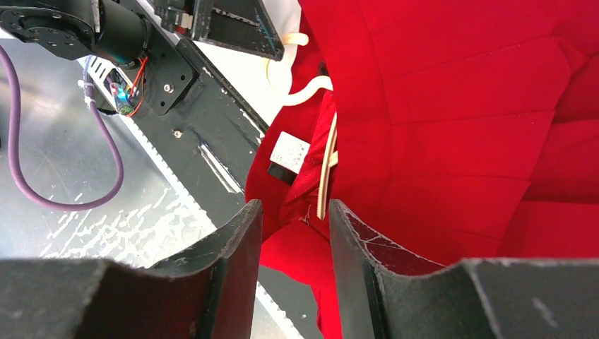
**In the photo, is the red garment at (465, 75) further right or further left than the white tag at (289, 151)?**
right

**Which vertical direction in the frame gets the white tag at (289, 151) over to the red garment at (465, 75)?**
up

